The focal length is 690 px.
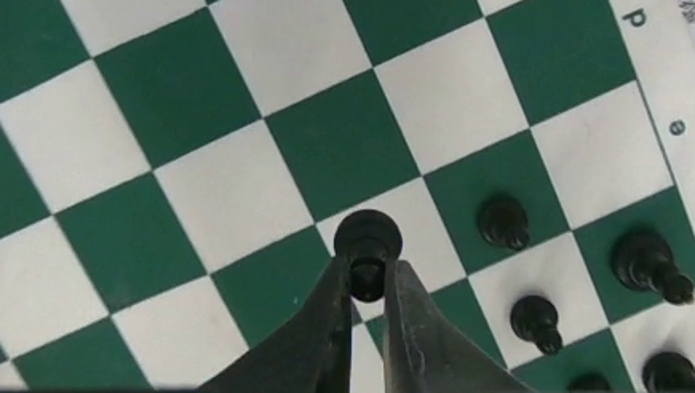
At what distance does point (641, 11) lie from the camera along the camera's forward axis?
0.207 meters

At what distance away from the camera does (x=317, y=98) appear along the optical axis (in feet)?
0.695

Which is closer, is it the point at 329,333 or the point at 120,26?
the point at 329,333

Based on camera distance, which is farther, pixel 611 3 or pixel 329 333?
pixel 611 3

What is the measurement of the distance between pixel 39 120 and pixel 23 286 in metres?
0.054

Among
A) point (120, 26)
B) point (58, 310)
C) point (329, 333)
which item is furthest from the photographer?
point (58, 310)

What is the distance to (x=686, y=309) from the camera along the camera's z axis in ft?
0.753

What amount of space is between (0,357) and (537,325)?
17.6 centimetres

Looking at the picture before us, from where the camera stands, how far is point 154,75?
210mm

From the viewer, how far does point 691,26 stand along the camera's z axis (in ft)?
0.689

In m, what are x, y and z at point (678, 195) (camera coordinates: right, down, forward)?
(0.108, 0.000, 0.221)

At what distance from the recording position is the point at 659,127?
0.216 metres

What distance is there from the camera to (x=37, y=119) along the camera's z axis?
8.35 inches

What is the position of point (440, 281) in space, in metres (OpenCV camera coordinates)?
(0.031, 0.028, 0.226)

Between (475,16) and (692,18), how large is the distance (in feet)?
0.226

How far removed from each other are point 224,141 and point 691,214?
0.501 feet

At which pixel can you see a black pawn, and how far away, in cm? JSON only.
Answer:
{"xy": [368, 235], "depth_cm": 15.6}

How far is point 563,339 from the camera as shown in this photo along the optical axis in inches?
9.08
